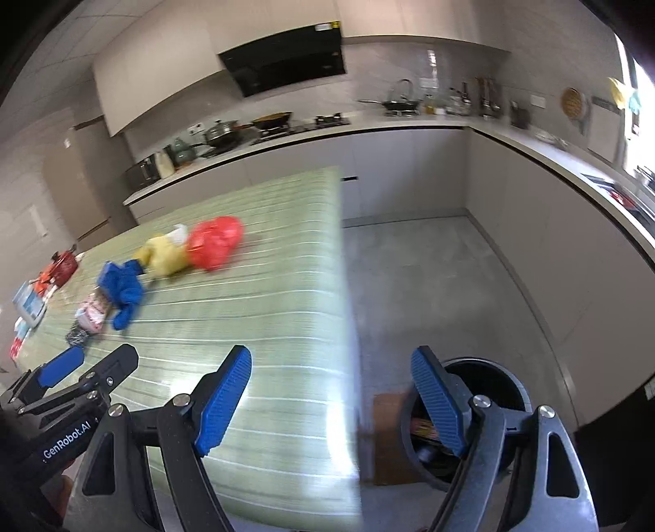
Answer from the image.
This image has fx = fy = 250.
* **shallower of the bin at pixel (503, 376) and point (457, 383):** point (457, 383)
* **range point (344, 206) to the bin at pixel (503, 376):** 1.65m
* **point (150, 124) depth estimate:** 1.64m
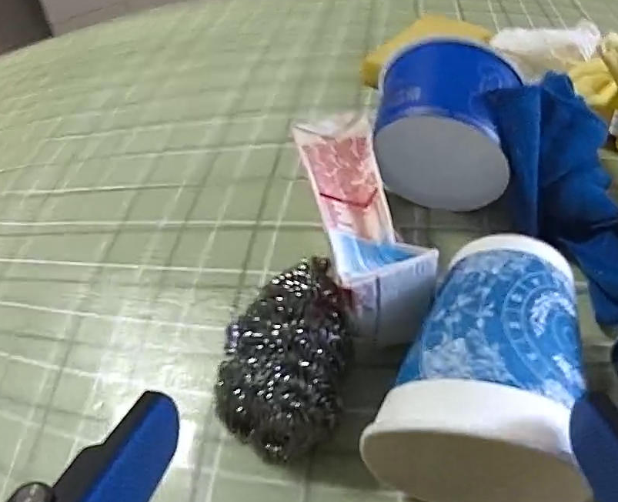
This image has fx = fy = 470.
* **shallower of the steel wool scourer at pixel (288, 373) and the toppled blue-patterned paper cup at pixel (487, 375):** the toppled blue-patterned paper cup
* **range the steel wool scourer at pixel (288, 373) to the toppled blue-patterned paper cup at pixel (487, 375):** 0.06m
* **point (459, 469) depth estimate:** 0.12m
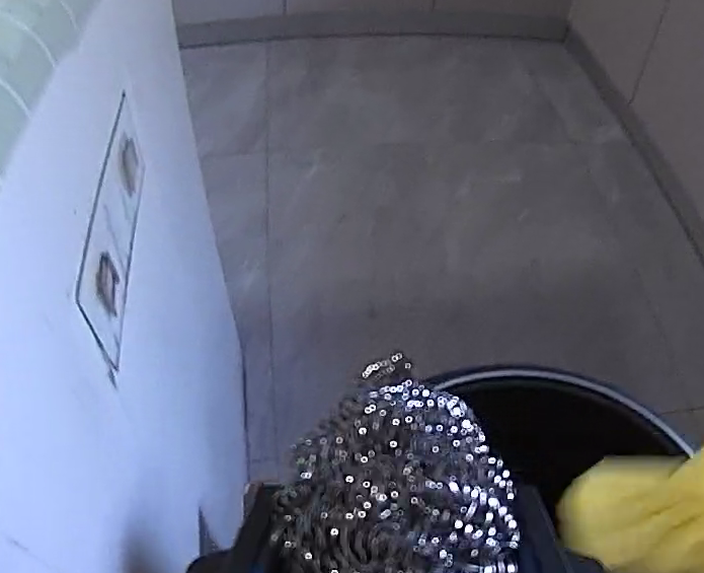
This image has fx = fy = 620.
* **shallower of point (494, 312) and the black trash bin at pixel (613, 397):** the black trash bin at pixel (613, 397)
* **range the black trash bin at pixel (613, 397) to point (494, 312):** 0.85m
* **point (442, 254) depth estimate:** 1.24m
